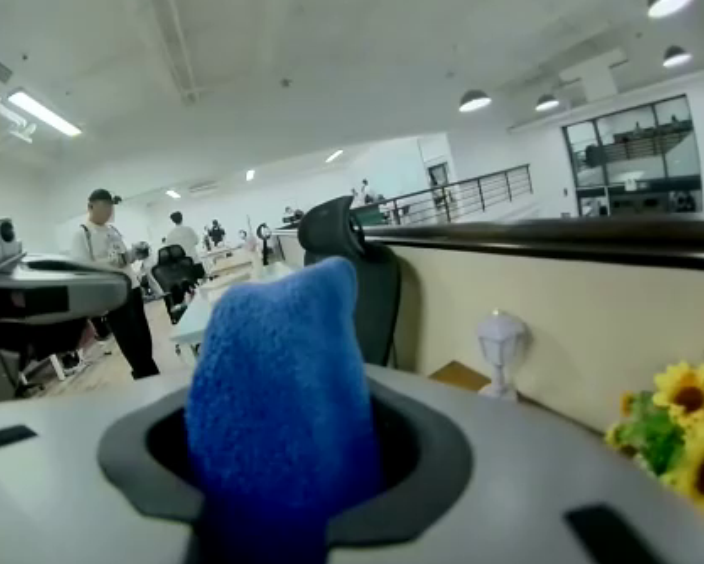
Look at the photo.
Question: i need the depth for the spot at x=216, y=102
Answer: Relative to the camera, the spot at x=216, y=102 sits at a depth of 2.68 metres.

Question: Depth to the spot at x=86, y=98, please.
Answer: The spot at x=86, y=98 sits 1.50 metres from the camera.

Question: Please report the distance between the lens and the spot at x=102, y=31.
Answer: The distance from the camera to the spot at x=102, y=31 is 0.88 metres.

Question: Distance from the spot at x=235, y=75 to the spot at x=86, y=98?
Answer: The distance from the spot at x=86, y=98 to the spot at x=235, y=75 is 2.08 metres.

